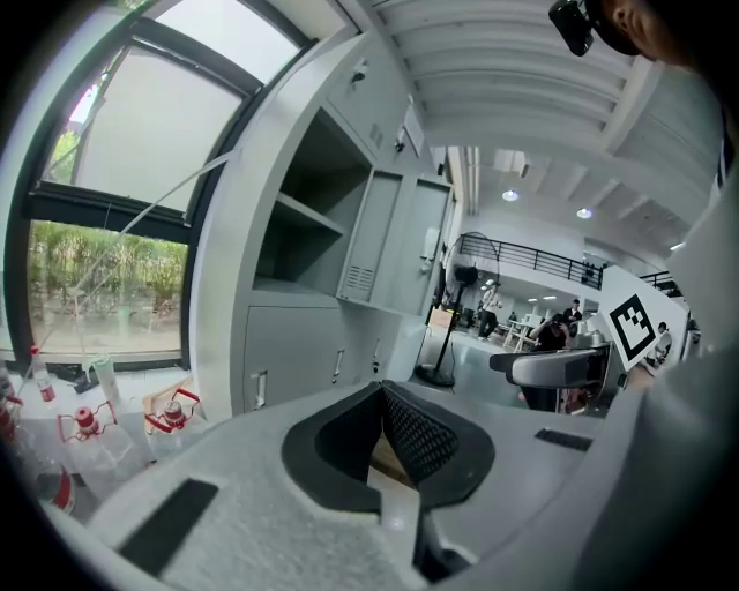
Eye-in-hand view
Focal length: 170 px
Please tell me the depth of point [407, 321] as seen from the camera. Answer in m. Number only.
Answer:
1.050
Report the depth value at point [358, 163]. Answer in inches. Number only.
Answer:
17.8
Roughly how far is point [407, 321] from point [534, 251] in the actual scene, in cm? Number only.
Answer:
634.0
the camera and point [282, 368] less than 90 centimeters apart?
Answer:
Yes.
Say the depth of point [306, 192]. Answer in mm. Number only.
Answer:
640
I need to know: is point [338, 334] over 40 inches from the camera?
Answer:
No.
